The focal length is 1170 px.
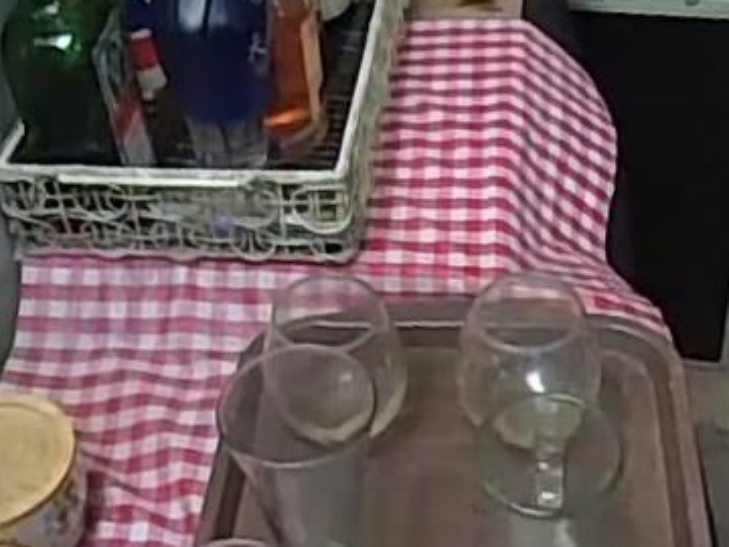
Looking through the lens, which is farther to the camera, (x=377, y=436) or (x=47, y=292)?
(x=47, y=292)

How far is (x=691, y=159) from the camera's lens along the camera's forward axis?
1470 mm

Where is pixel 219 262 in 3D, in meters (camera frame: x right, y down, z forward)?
(-0.104, -0.008, 0.844)

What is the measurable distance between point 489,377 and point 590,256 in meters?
0.202

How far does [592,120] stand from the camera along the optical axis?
3.358 ft

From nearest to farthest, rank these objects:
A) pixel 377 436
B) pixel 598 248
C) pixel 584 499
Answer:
pixel 584 499, pixel 377 436, pixel 598 248

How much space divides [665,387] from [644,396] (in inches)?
0.59

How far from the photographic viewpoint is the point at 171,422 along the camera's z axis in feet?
2.590

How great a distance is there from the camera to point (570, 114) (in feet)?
3.316

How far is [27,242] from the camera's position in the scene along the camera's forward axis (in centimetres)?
85.9

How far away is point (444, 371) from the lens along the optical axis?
79.7 centimetres

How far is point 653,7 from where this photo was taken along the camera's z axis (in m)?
1.326

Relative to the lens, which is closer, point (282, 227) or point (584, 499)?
point (584, 499)

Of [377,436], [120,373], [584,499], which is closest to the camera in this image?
[584,499]

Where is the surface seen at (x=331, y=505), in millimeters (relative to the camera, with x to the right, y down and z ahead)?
(-20, 141, 723)

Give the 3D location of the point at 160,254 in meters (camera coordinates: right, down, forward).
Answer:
(-0.146, -0.014, 0.849)

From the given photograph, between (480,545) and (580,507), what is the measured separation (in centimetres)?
7.5

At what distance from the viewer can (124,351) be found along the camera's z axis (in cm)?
84.4

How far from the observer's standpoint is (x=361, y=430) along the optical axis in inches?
29.72

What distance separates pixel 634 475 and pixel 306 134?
1.244ft

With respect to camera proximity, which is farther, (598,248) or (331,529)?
(598,248)

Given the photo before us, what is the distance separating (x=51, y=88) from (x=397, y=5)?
0.363 meters

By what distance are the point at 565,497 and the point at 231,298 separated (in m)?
0.293
